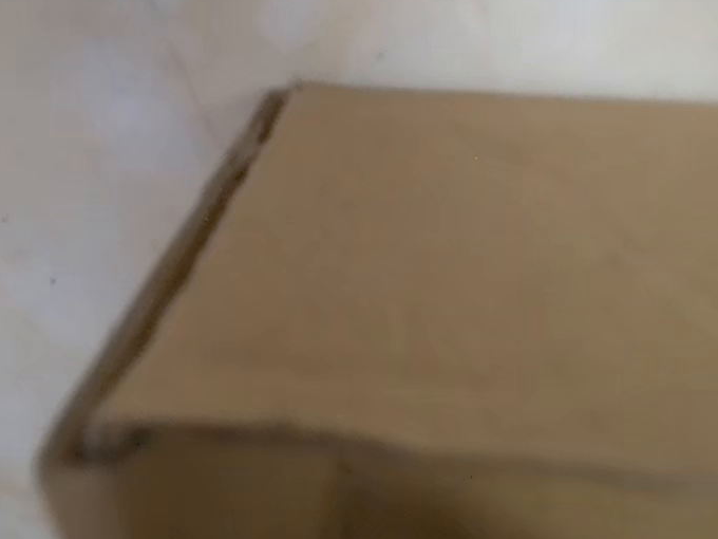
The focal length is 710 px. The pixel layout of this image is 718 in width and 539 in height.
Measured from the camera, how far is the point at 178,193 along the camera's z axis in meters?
0.088

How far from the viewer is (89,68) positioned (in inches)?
3.18

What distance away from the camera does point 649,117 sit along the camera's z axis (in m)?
0.069

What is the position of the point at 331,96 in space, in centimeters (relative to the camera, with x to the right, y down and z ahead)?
(-0.3, -1.6, 7.4)

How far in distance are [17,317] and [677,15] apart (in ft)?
0.305

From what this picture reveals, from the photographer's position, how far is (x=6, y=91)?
0.084m

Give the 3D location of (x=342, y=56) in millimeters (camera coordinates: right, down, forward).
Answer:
(-2, -20, 75)

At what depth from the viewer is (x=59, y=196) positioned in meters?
0.092

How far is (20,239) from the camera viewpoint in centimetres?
9.7

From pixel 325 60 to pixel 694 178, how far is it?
3.7 cm

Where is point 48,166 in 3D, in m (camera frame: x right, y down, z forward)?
(-0.038, -0.012, 0.089)

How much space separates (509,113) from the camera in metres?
0.070

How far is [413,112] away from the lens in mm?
70

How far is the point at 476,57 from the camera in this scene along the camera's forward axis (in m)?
0.072
